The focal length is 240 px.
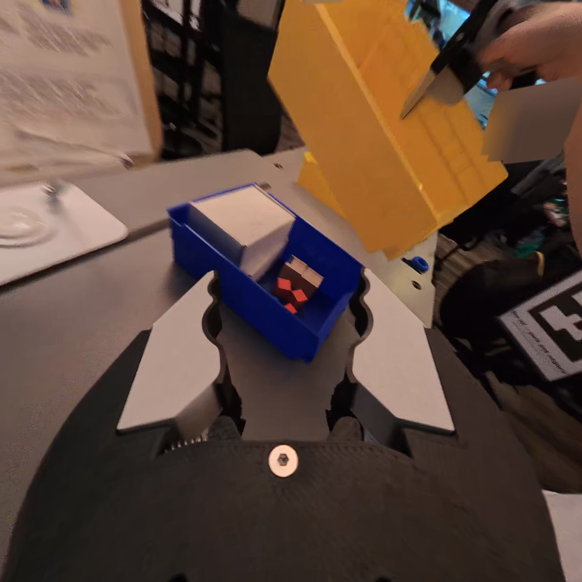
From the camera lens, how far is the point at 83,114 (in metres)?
0.266

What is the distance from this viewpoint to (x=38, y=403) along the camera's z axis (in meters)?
0.243

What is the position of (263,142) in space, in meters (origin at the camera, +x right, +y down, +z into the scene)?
(-0.124, -0.662, 1.089)

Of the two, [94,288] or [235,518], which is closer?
[235,518]

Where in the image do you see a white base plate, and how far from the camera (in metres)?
(56,226), 0.362 metres

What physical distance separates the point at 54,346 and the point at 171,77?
2.364 m

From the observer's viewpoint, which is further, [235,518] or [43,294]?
[43,294]

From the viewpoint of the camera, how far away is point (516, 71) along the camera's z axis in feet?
0.966

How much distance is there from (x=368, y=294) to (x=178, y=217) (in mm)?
347

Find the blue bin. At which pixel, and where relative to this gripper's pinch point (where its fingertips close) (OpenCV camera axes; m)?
(251, 302), offset (-0.056, 0.031, 0.202)

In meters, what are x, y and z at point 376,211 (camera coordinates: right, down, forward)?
(0.096, -0.090, 0.276)

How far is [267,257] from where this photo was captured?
43.6cm

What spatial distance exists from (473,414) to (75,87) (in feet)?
1.343

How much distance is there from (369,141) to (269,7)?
3.689m

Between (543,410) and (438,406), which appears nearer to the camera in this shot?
(438,406)

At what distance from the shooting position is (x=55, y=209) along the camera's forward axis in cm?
37.9

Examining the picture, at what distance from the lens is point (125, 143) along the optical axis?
12.18 inches

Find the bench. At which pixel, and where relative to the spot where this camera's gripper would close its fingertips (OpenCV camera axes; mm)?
(78,314), offset (-266, 44, 154)

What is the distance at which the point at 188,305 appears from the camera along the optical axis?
10.2 cm

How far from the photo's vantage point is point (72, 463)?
54 mm
